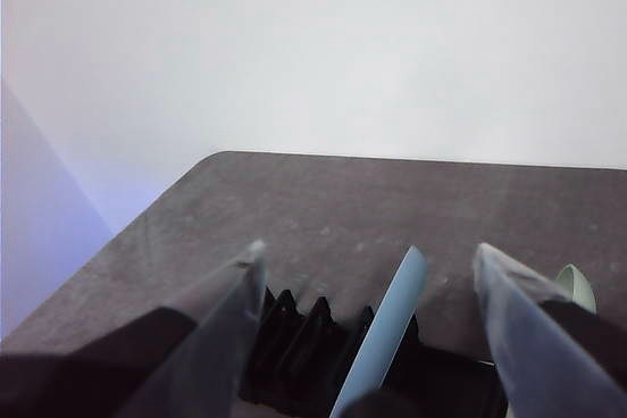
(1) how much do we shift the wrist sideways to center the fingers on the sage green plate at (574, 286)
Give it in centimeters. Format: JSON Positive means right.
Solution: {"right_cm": 15.8}
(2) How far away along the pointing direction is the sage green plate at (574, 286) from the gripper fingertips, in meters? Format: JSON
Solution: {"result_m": 0.223}
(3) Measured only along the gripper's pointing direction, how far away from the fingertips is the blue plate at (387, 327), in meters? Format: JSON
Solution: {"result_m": 0.229}
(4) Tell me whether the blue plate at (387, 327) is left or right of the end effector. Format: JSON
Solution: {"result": "right"}
